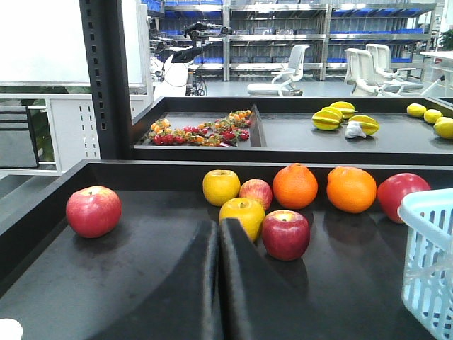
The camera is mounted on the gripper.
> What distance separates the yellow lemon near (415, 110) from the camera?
144.1cm
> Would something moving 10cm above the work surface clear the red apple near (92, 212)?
yes
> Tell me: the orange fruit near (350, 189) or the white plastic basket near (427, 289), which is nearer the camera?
the white plastic basket
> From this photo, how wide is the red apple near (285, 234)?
7.6cm
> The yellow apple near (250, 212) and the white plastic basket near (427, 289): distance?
27.7cm
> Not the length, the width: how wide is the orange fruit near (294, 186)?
9.3cm
